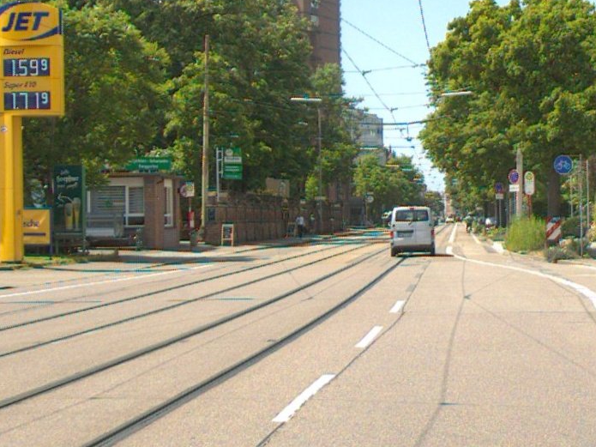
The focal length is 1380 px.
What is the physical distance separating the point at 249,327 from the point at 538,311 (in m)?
5.17

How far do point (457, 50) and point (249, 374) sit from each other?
3805cm

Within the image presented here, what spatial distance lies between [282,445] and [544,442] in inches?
72.0

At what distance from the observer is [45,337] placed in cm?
1873

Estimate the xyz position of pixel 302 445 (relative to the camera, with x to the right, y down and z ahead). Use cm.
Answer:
(3, 144, 944)

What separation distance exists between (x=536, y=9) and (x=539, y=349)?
3343cm

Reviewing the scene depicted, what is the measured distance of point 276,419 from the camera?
10.6 m

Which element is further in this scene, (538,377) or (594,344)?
(594,344)

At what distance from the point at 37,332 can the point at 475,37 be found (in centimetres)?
3185

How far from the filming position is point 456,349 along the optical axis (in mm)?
16052

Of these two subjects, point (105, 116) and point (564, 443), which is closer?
point (564, 443)

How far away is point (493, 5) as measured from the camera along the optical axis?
49.3 meters

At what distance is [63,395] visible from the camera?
12.4m

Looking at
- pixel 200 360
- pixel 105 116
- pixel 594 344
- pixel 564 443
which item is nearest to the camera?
pixel 564 443

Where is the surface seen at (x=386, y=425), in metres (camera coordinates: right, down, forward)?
(0.67, 1.45, 10.44)

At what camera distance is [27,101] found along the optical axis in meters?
45.2

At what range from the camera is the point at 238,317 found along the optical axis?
21372 mm

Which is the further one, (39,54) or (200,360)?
(39,54)

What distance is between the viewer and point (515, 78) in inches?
2249

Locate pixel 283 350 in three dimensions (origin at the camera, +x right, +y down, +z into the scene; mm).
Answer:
(-161, 1392, 16061)

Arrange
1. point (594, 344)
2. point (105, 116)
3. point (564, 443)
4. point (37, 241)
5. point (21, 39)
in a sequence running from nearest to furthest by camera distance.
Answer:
point (564, 443)
point (594, 344)
point (21, 39)
point (37, 241)
point (105, 116)

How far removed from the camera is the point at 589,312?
21.6 m

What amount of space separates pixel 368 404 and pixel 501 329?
25.9 feet
